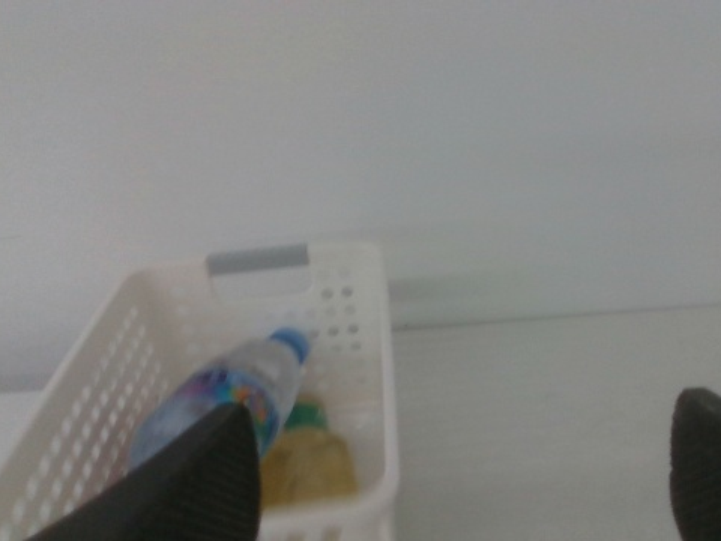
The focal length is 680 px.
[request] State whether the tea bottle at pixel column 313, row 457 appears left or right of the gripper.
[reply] left
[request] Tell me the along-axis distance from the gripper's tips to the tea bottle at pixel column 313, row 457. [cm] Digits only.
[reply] 26.0
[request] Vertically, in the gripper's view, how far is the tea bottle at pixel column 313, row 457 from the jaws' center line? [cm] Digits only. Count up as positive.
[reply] -20.0
